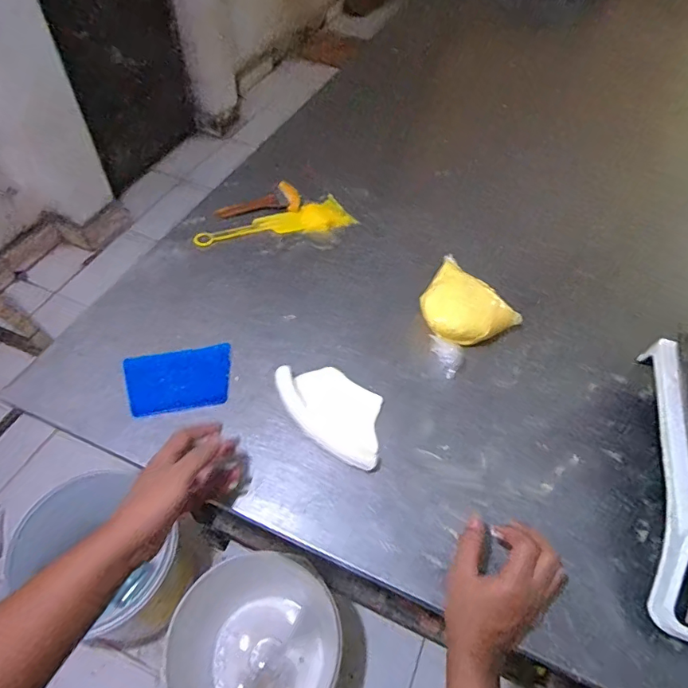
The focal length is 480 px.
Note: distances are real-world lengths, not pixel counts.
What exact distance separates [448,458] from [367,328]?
21.1 cm

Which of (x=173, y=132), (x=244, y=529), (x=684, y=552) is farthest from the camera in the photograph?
(x=173, y=132)

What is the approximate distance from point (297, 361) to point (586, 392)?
0.38 m

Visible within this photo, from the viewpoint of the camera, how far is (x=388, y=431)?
0.58 metres

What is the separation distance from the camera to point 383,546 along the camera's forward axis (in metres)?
0.51

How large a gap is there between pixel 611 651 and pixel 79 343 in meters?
0.69

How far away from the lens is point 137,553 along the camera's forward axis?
1.322ft

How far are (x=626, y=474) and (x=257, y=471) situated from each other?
1.413 ft

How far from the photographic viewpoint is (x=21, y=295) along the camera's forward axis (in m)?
1.81

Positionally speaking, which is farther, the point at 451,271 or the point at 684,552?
the point at 451,271

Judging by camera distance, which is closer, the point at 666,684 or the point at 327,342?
the point at 666,684

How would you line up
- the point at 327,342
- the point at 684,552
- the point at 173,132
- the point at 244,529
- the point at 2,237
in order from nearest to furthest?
the point at 684,552 → the point at 327,342 → the point at 244,529 → the point at 2,237 → the point at 173,132

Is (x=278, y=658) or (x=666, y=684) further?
(x=278, y=658)

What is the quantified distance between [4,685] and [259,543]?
2.588 feet

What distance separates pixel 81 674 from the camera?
1.07 meters

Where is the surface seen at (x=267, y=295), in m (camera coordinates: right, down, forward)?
(-0.114, -0.072, 0.711)

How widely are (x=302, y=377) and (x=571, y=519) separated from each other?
0.40 meters

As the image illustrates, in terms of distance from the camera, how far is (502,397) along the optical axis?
0.62 metres

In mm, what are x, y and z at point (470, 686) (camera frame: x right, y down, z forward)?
(105, 285, 403)

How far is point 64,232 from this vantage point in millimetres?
1877

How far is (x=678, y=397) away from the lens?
0.54 meters

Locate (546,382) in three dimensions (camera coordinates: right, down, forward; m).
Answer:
(0.269, 0.051, 0.634)

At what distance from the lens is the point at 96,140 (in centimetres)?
187.2
